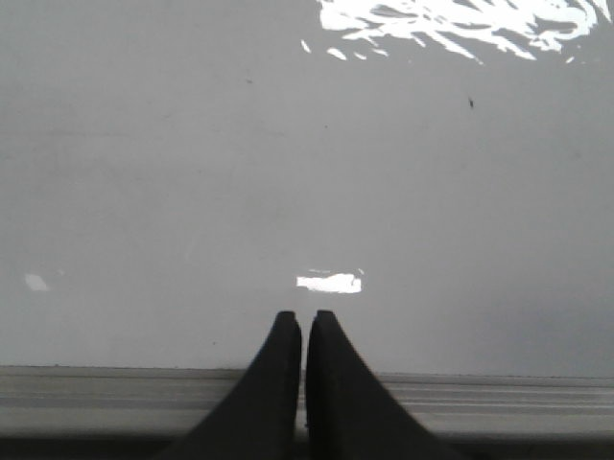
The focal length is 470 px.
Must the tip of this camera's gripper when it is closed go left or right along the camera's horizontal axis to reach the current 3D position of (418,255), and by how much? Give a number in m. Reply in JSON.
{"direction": "right", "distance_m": 0.036}

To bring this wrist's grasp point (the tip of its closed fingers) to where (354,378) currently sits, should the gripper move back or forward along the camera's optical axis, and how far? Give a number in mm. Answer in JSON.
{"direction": "back", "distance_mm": 33}

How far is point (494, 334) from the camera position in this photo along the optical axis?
151mm

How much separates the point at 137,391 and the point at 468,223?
114 mm

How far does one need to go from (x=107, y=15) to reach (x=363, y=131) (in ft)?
0.291

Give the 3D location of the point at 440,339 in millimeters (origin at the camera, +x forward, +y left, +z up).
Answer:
(150, -42, -41)

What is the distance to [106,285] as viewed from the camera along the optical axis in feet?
0.477

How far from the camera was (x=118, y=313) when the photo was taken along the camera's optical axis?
0.475 feet

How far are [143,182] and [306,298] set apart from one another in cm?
6.3

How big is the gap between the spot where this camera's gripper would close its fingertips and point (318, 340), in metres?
0.021

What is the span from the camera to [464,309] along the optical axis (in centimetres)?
15.1

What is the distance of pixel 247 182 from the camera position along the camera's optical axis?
0.151 m

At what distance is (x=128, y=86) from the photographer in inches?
5.90

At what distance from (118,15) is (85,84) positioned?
24 millimetres

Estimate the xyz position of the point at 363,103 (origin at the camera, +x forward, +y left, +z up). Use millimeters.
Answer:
(155, -18, 35)

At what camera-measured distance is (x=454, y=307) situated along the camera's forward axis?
15.1 cm

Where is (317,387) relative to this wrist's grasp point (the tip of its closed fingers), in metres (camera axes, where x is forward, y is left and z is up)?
(-0.026, -0.002, 0.000)

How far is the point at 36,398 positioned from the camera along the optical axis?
137 millimetres

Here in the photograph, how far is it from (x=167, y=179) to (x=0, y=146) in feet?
0.167

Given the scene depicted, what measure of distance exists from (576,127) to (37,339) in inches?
7.18

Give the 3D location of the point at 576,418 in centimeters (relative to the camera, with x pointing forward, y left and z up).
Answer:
(15.0, -8.4, -6.5)

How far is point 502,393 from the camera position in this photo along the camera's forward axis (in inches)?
5.90
